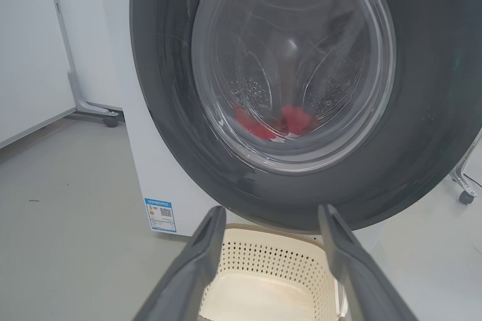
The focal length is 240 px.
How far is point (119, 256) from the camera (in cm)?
51.7
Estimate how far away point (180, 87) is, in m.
0.385
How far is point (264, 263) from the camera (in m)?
0.542
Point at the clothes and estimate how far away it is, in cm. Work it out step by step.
Pixel: (297, 119)
Opposite edges: (281, 110), (310, 130)
Apparent span = sqrt((310 - 281)**2 + (130 - 110)**2) = 35 px
True span ~ 7.3 cm
Depth = focal length * true span / apparent span = 240 * 7.3 / 35 = 50.1 cm
